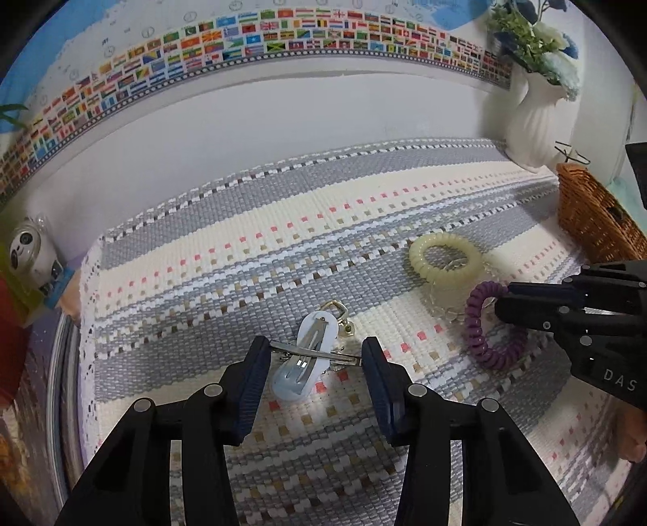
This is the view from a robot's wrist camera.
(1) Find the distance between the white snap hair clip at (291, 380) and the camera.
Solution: 117 millimeters
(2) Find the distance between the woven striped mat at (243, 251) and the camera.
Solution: 179 millimeters
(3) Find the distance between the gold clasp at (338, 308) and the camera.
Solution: 148 millimeters
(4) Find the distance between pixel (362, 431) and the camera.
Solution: 103 millimeters
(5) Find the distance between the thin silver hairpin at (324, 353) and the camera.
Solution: 122 millimeters
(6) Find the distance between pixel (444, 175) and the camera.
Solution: 238 millimeters
